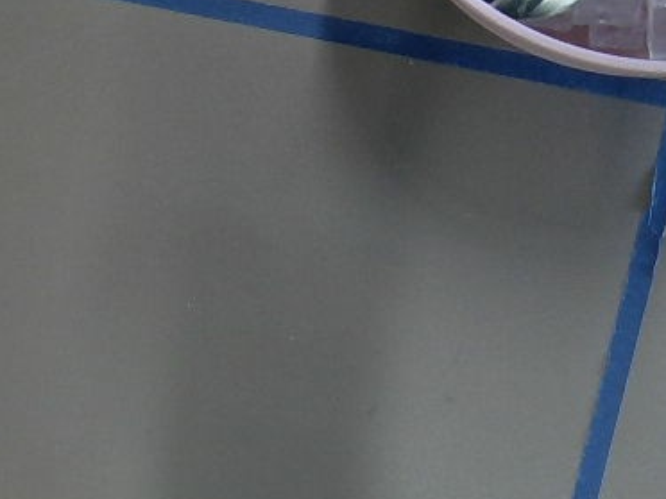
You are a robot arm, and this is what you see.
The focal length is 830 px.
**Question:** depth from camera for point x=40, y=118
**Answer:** around 36.2cm

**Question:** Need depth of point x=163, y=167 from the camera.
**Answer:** around 35.5cm

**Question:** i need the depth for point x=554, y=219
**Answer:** around 33.6cm

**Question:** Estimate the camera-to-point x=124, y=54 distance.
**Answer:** around 35.8cm

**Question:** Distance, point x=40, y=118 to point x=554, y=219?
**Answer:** around 22.1cm

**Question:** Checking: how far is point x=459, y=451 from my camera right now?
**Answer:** around 33.9cm

